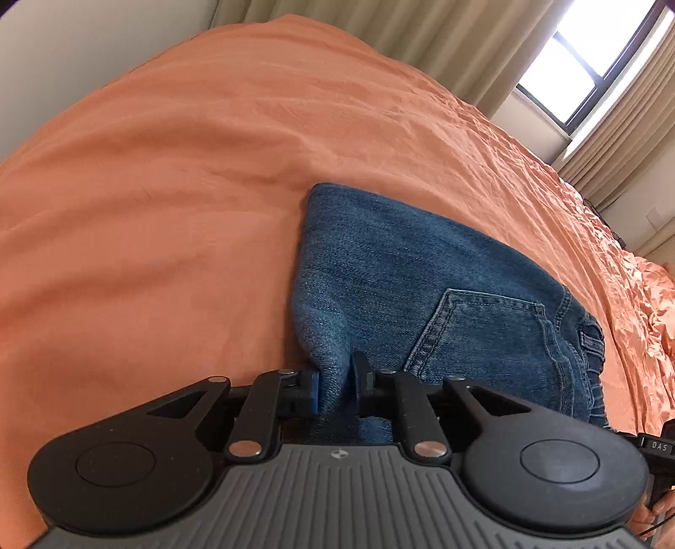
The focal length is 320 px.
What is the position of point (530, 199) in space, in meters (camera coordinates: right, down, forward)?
(0.363, -0.159, 0.504)

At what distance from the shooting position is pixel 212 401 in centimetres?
7.9

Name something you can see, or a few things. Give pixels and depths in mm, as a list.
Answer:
- jeans (422, 275): 184 mm
- orange bedsheet (190, 190): 165 mm

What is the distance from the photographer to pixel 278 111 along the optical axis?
0.245m

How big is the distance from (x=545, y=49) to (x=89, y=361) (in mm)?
2007

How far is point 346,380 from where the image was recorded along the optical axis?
12.5 centimetres

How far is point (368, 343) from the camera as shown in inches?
5.80

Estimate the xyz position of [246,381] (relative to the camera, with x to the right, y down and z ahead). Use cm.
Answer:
(-3.9, 4.2, 12.6)

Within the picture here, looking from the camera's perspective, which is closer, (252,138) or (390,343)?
(390,343)

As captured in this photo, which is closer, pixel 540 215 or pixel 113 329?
pixel 113 329

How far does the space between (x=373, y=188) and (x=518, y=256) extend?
13.4 cm

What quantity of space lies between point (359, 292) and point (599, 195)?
221.5cm

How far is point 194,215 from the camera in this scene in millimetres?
158

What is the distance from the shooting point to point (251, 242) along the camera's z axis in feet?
0.546

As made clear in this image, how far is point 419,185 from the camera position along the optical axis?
0.288m

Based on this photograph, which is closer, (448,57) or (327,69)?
(327,69)

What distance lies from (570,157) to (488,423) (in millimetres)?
1917

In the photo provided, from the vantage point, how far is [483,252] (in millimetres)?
219
